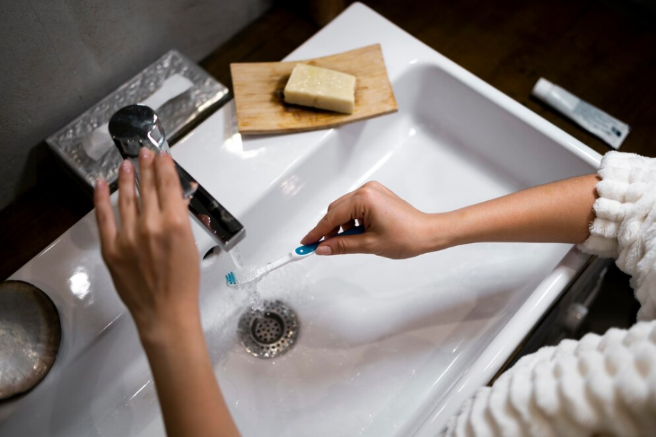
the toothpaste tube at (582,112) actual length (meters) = 0.137
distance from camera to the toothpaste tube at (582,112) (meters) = 0.964
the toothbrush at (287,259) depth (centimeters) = 78.9
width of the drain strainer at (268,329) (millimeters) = 70
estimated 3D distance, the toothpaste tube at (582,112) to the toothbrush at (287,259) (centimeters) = 45.8
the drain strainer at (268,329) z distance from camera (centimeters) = 86.0
